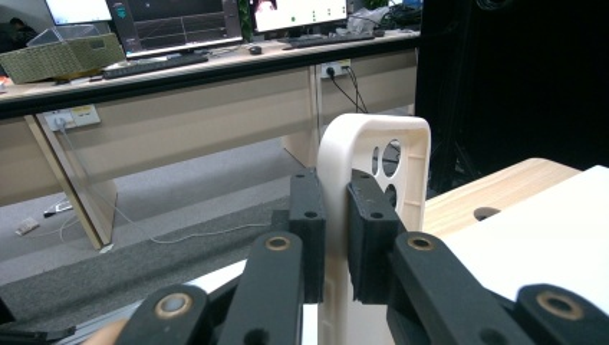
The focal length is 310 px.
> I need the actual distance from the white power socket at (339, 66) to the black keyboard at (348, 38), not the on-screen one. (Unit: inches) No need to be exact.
6 inches
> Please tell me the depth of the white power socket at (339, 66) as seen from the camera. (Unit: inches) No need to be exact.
64 inches
